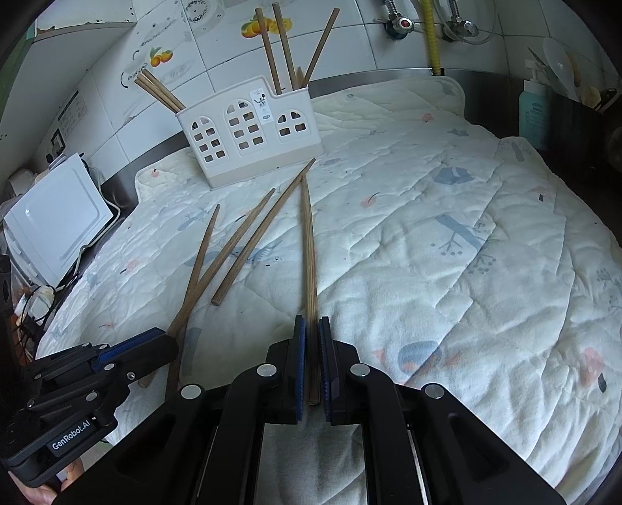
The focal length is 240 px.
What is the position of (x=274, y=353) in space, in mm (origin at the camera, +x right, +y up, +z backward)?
(-14, -40, -89)

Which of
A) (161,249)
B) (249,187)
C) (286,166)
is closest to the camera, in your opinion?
(161,249)

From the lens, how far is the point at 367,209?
0.198 m

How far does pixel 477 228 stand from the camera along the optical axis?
146 millimetres

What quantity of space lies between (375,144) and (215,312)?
1.022 ft

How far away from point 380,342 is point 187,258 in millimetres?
198

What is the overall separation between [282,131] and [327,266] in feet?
0.767

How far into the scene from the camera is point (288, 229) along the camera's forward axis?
0.207 metres

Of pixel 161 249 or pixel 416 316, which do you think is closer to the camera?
pixel 416 316

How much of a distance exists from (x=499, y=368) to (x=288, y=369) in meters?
0.095

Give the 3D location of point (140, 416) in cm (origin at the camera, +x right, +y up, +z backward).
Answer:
(-11.0, -10.5, -10.0)

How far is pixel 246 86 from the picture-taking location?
25.7 cm

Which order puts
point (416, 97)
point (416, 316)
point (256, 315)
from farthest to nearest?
point (416, 97) → point (256, 315) → point (416, 316)

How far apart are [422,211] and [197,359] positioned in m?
0.193

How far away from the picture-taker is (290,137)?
1.027ft

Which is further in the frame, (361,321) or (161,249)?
(161,249)

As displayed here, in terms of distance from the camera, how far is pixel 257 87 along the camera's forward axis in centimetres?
26.0

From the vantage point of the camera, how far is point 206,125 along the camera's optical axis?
0.955 ft

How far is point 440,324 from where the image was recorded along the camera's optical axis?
106 millimetres

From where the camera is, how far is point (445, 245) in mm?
144

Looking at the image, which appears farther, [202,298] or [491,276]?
[202,298]

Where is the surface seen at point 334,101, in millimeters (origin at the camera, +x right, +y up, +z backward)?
(44, 281, -388)

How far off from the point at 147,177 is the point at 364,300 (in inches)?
24.39
